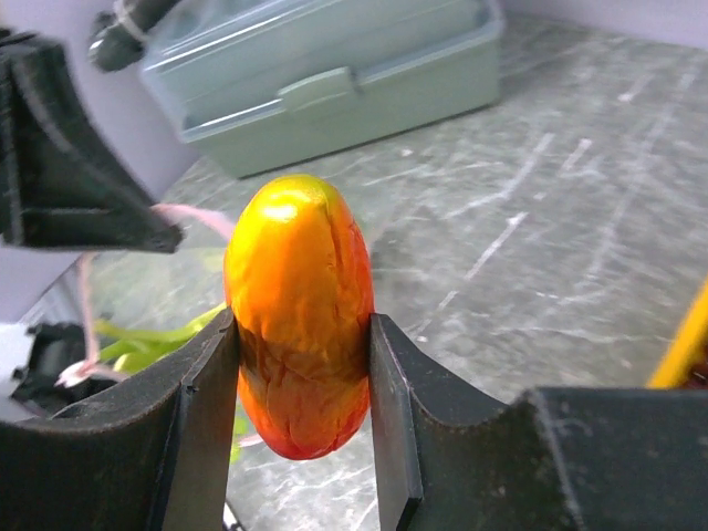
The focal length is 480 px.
closer: pixel 91,106 or pixel 703,195 ... Pixel 703,195.
pixel 455,260 depth value ... 20.7 inches.
est. distance pixel 703,195 to pixel 240,200 ... 21.7 inches.
depth excess of pixel 240,200 over pixel 540,146 ... 5.6 inches.
range to pixel 28,399 ... 18.5 inches.
pixel 341,321 distance from viewpoint ... 5.0 inches.
